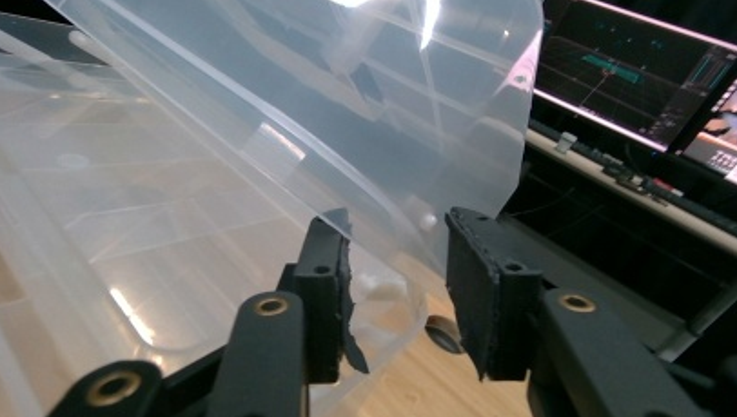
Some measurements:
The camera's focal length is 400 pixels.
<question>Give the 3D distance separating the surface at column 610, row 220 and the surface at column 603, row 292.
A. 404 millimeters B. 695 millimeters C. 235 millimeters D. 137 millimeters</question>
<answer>A</answer>
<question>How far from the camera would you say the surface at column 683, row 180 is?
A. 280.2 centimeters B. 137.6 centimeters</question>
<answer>B</answer>
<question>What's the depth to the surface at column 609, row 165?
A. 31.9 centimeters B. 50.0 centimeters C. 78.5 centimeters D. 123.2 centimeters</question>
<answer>D</answer>
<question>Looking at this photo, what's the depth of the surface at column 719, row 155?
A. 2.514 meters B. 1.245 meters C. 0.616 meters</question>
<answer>B</answer>
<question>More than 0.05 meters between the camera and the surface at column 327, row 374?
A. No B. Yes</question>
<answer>B</answer>
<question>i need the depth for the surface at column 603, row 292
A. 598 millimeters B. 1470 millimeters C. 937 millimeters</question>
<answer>B</answer>
